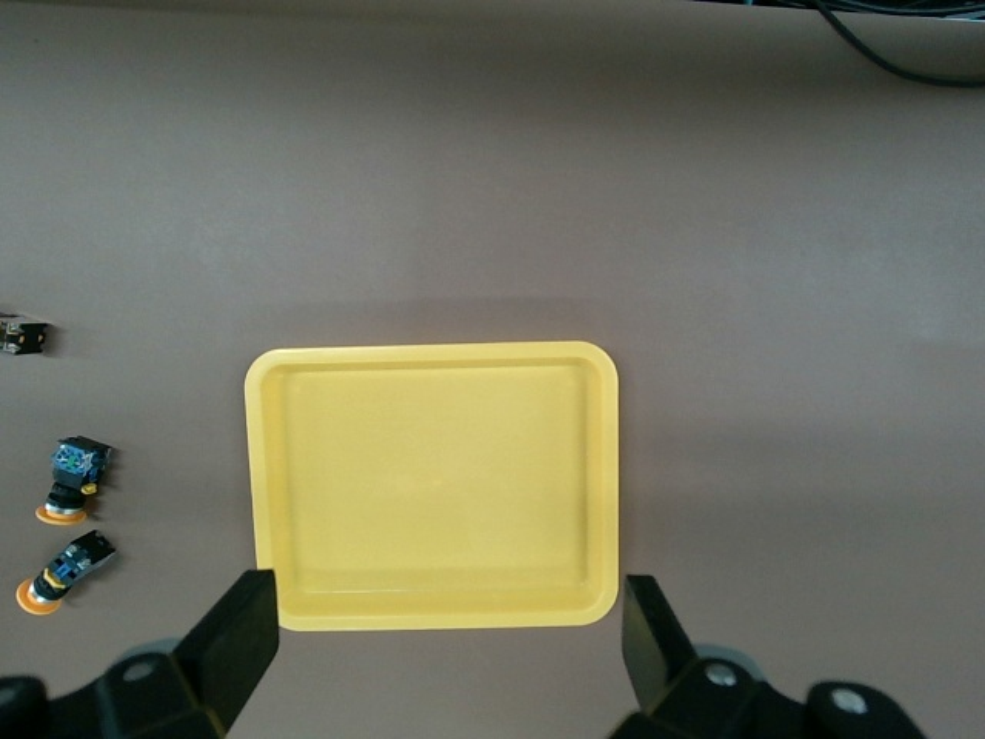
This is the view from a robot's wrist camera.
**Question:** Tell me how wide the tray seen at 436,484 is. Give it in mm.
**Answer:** 328 mm

